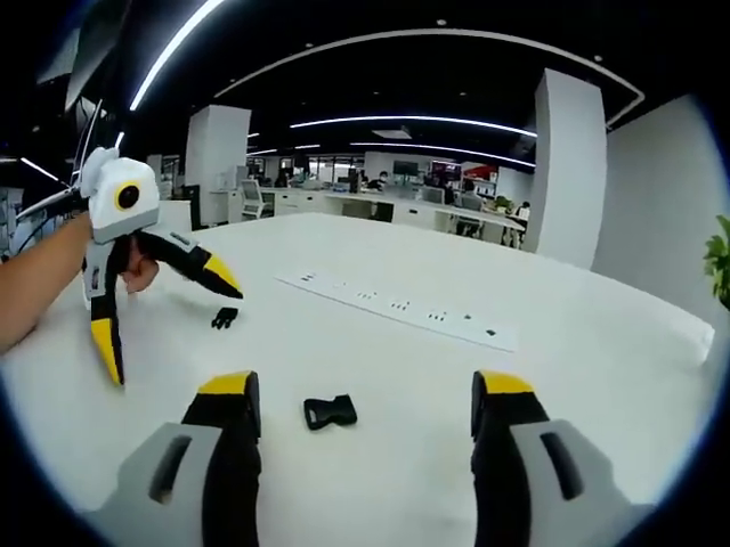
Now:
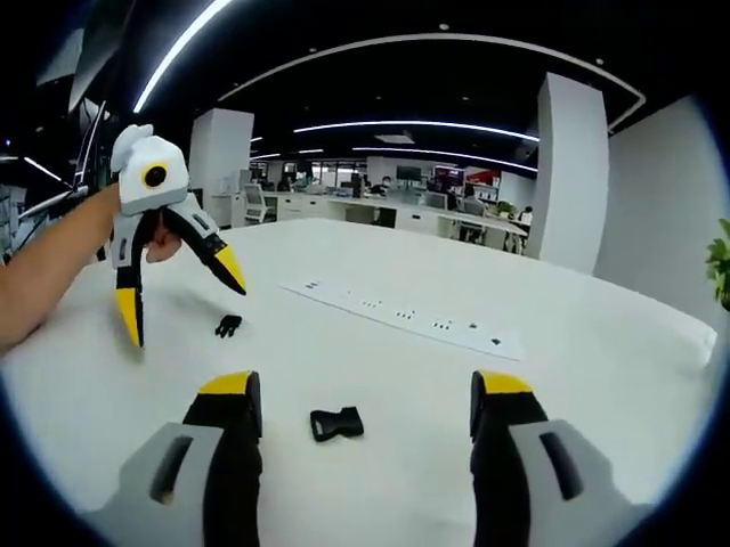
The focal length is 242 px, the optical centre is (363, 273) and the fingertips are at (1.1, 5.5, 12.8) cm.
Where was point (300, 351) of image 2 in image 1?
[295, 342]
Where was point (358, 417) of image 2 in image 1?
[351, 405]
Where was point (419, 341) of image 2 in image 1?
[414, 332]
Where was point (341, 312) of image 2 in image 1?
[336, 304]
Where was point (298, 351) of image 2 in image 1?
[293, 342]
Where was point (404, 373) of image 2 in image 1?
[398, 363]
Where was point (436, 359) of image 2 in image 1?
[430, 350]
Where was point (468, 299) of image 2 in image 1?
[463, 292]
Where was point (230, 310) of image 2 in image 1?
[226, 304]
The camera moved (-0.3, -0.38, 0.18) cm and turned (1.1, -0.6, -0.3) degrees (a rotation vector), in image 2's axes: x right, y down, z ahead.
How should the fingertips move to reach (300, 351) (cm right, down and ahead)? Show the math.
In image 1: (295, 342)
Lens distortion: small
Without the rotation = (295, 342) rotated by (-1.1, 0.6, 0.3) degrees = (297, 346)
Parallax in y = 346 − 351 = -5 px, too small to triangulate
Depth ≈ 19.1 cm
Right of the camera ≈ -5.3 cm
Down from the camera ≈ 6.6 cm
Offset = (right, down, depth) − fingertips = (-5.3, 6.6, 19.1) − (1.1, 5.5, 12.8) = (-6.4, 1.1, 6.3) cm
Would closing now pinch that exact spot? no
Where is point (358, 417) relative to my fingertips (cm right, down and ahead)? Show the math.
In image 1: (351, 405)
Lens distortion: too large to triangulate
Depth ≈ 12.4 cm
Right of the camera ≈ -0.3 cm
Down from the camera ≈ 8.5 cm
Offset = (right, down, depth) − fingertips = (-0.3, 8.5, 12.4) − (1.1, 5.5, 12.8) = (-1.4, 3.0, -0.4) cm
Would closing now pinch that exact spot? no
